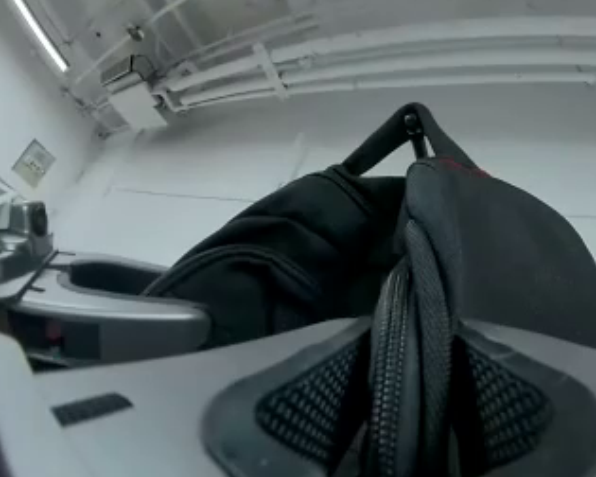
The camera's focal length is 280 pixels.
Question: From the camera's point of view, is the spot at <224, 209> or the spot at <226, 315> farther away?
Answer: The more distant is the spot at <224, 209>.

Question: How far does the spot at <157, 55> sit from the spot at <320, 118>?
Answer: Somewhere around 1.84 meters.

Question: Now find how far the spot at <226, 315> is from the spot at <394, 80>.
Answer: Around 1.43 meters.

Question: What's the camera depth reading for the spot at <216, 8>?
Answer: Somewhere near 2.23 meters.

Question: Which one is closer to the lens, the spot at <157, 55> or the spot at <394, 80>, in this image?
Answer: It's the spot at <394, 80>.

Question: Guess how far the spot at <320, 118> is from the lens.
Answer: Maybe 1.98 meters.

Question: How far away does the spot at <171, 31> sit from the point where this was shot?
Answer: About 2.39 meters.

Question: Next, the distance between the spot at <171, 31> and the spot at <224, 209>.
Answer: I'd say 1.94 meters.

